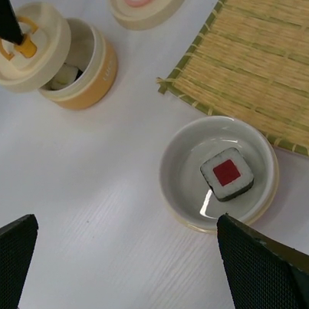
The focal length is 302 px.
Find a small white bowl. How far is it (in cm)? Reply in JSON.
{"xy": [182, 199], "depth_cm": 32.3}
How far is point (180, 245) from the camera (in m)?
0.335
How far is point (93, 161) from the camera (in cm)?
40.5
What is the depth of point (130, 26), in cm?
41.8
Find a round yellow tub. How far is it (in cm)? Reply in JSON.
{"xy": [94, 69], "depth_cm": 37.6}
